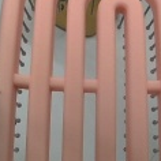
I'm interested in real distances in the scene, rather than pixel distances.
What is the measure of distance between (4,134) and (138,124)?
33 millimetres

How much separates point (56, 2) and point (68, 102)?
0.030 metres

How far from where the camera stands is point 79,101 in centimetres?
7.5

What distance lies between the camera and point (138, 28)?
82 mm

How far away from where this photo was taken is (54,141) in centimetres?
19.2

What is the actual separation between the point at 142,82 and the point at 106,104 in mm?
11

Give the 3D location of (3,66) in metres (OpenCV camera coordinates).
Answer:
(-0.019, -0.004, 0.075)

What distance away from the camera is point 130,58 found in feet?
0.261

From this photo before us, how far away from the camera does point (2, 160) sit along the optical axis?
7.2 centimetres

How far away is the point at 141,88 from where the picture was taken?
77 millimetres

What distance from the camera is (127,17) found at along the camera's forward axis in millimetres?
84

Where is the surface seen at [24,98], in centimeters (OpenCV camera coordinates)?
(-4.0, 1.3, 21.7)

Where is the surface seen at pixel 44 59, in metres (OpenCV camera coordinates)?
(-0.009, -0.005, 0.077)

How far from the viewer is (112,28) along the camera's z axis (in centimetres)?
8.3

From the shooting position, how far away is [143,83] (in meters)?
0.077

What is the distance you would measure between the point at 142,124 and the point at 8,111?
0.110 ft

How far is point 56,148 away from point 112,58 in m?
0.122
